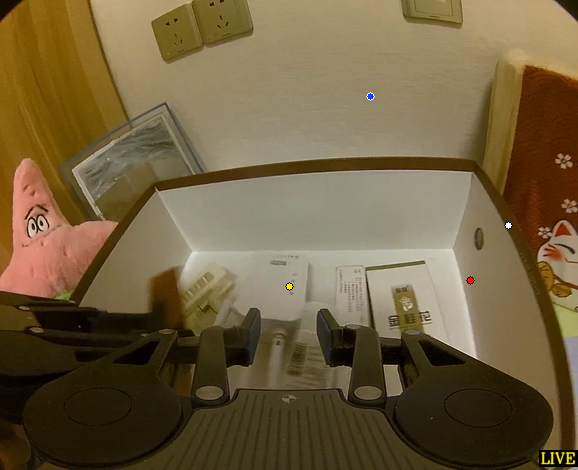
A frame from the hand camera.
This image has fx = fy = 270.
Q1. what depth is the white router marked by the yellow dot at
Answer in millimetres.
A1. 233 mm

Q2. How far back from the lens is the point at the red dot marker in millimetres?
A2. 218 mm

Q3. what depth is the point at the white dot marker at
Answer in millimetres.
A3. 145 mm

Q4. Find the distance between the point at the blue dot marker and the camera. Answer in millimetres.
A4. 329 mm

